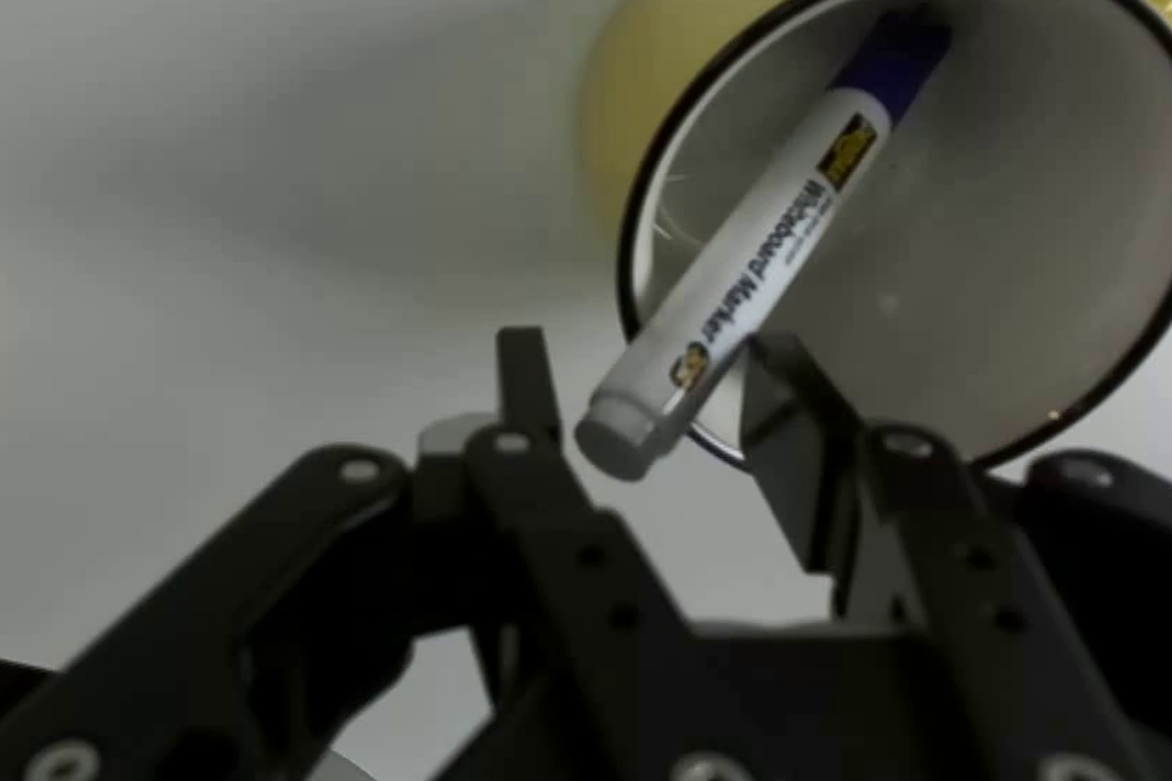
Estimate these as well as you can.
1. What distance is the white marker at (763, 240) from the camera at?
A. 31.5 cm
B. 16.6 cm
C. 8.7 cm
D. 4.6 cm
B
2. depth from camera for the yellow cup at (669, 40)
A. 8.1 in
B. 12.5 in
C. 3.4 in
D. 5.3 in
A
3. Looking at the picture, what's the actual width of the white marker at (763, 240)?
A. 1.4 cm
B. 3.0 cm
A
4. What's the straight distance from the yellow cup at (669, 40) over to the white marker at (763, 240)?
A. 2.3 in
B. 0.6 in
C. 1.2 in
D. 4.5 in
A
